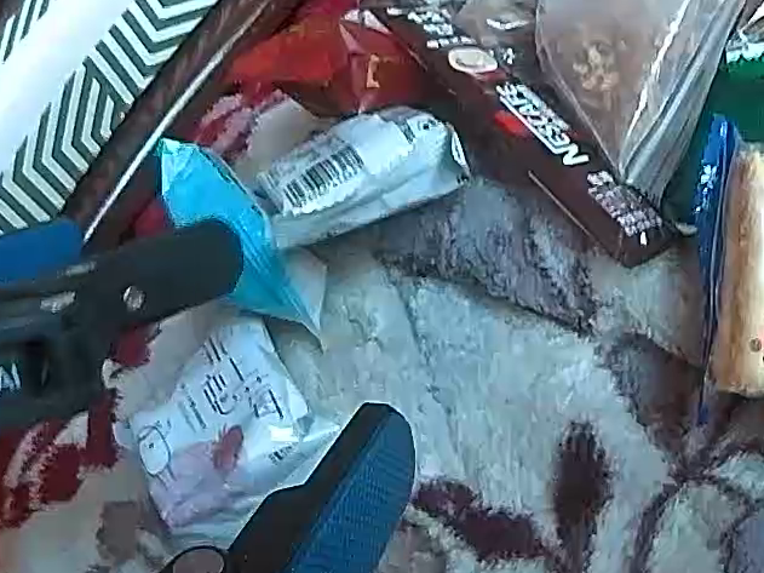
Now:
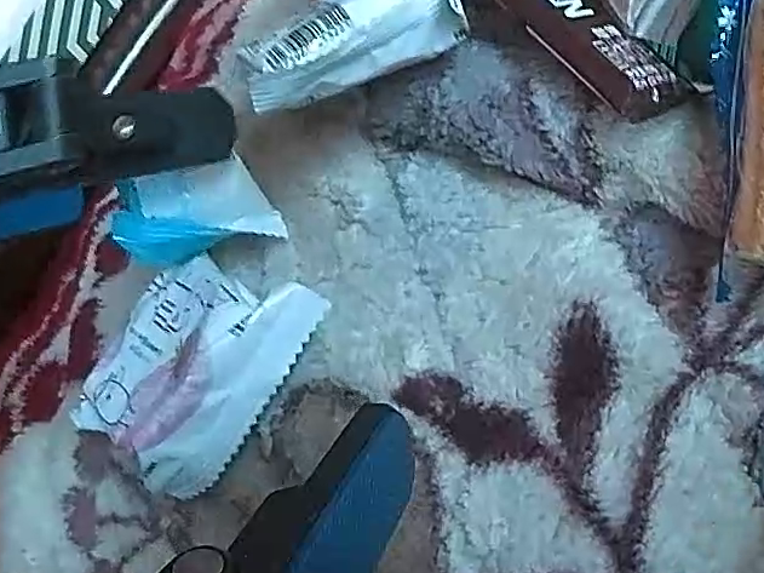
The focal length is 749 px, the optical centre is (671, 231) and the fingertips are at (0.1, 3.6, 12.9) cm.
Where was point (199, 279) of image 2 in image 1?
[251, 369]
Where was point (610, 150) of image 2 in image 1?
[604, 287]
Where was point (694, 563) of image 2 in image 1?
out of view
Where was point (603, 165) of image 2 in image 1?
[597, 300]
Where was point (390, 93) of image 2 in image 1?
[401, 226]
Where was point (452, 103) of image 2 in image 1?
[460, 237]
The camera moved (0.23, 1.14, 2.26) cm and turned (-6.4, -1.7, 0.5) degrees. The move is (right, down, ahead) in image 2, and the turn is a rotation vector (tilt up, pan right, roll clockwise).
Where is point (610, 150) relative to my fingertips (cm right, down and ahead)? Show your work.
In image 1: (604, 287)
Lens distortion: small
Without the rotation = (604, 287) rotated by (6.4, 1.7, -0.5) degrees = (627, 204)
Parallax in y = 204 - 150 = 54 px
Pixels from centre = 204 - 231 = -27 px
Depth = (focal length × move down - pixels from centre × move ahead) / parallax = (749 × 1.14 - (-27) × 2.26) / 54 = (853.86 - (-61.02)) / 54 = 914.88 / 54 = 16.9 cm
Right of the camera = (x - centre x) × depth / focal length = (610 - 671) × 16.9 / 749 = -1.4 cm
Down from the camera = (y - centre y) × depth / focal length = (150 - 231) × 16.9 / 749 = -1.8 cm
From the fingertips = (right, down, depth) - fingertips = (-1.4, -1.8, 16.9) - (0.1, 3.6, 12.9) = (-1.5, -5.4, 4.0) cm
Between the fingers? no
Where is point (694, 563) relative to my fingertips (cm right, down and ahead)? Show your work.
In image 1: out of view, so can't triangulate
Estimated depth ≈ 13.4 cm
Right of the camera ≈ 0.4 cm
Down from the camera ≈ 6.4 cm
From the fingertips = (right, down, depth) - fingertips = (0.4, 6.4, 13.4) - (0.1, 3.6, 12.9) = (0.3, 2.8, 0.5) cm
Between the fingers? no
